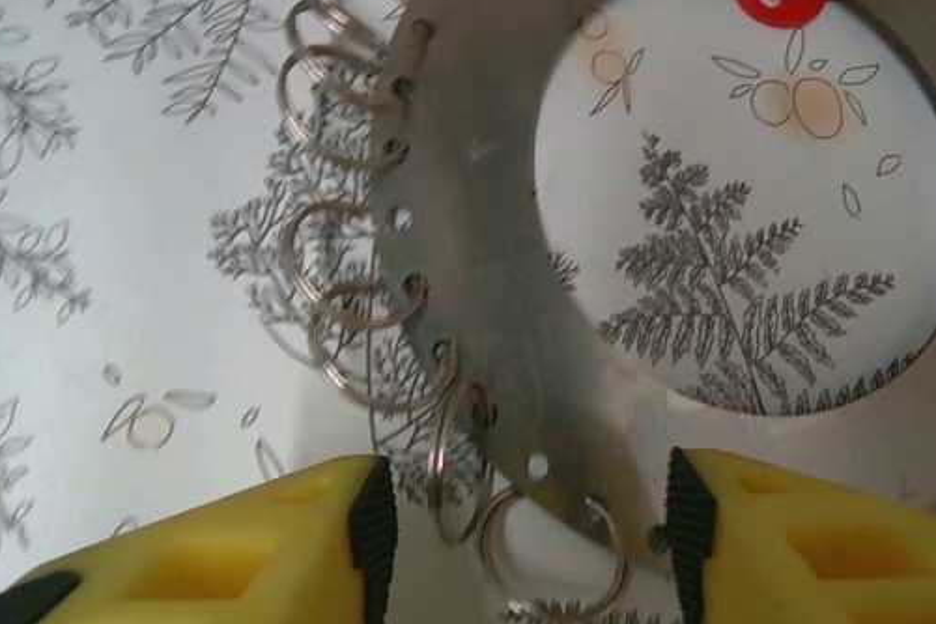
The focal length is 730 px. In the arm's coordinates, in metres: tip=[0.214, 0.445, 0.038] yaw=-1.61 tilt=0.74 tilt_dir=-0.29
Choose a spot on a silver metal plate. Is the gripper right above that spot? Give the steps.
Silver metal plate: at (578, 406)
Going straight down, the gripper lands at: (499, 474)
Offset right in the picture ~ 0.013 m
Offset up in the picture ~ 0.011 m
Picture right, in the arm's axes = (cos(yaw), sin(yaw)) = (cos(-1.61), sin(-1.61)) = (-0.039, -0.999)
Picture up, in the arm's axes = (-sin(yaw), cos(yaw)) = (0.999, -0.039)
Move = offset right * picture right + offset up * picture up = 0.013 * (-0.039, -0.999) + 0.011 * (0.999, -0.039) = (0.010, -0.013) m
Target = tip + move = (0.214, 0.445) + (0.010, -0.013) = (0.224, 0.432) m
Distance to move = sqrt(0.010**2 + (-0.013)**2) = 0.016 m
Lined up (within 0.02 m)? 0.016 < 0.02, so yes
